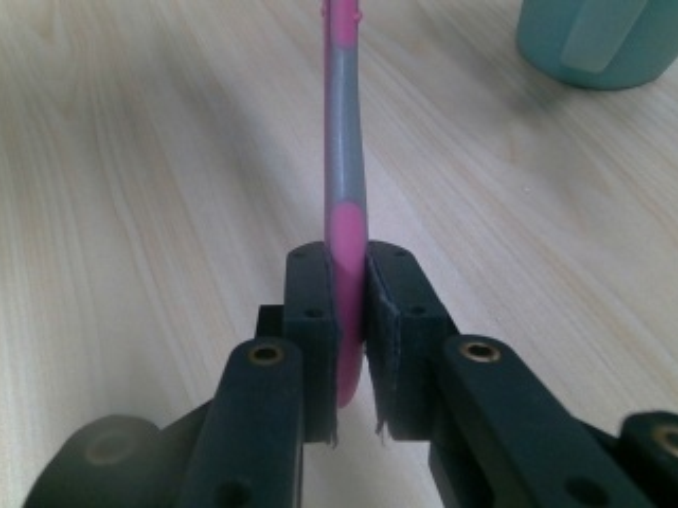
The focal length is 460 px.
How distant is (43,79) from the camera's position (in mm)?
236

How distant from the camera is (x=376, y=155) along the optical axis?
200 mm

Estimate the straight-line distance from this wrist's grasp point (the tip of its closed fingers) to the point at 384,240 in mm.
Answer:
69

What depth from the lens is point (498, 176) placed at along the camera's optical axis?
0.630 ft

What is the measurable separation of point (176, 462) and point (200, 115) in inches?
7.57

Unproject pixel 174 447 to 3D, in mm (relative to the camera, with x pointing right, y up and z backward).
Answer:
(-21, -25, -57)

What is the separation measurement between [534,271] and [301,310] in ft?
0.405

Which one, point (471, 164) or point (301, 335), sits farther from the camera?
point (471, 164)

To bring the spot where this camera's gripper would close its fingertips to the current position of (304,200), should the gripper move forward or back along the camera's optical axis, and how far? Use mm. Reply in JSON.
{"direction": "forward", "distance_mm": 78}

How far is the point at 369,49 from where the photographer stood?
0.769ft

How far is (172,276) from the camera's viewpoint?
17.4 centimetres

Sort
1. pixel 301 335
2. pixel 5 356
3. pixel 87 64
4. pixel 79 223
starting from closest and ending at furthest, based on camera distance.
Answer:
pixel 301 335 → pixel 5 356 → pixel 79 223 → pixel 87 64

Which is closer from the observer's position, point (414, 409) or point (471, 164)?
point (414, 409)

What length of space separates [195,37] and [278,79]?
0.204 feet

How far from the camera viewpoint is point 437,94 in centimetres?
21.7

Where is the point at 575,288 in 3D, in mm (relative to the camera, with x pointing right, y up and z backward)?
(82, -12, -167)

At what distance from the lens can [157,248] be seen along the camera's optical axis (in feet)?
0.593

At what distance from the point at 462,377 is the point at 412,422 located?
18mm

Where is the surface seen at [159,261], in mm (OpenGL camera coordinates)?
(-71, -3, -178)

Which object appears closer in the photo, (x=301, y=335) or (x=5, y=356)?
(x=301, y=335)

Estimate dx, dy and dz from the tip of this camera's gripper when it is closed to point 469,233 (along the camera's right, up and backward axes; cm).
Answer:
(4.9, 1.4, -6.7)

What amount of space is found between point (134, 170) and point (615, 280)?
0.649ft

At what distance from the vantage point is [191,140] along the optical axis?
0.688 feet

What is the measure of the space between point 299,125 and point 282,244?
64mm

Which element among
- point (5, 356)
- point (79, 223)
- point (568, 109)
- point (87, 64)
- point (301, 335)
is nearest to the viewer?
point (301, 335)

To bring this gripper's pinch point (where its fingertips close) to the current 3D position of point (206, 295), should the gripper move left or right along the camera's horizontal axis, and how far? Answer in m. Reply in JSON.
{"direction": "left", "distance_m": 0.051}

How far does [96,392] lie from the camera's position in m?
0.153
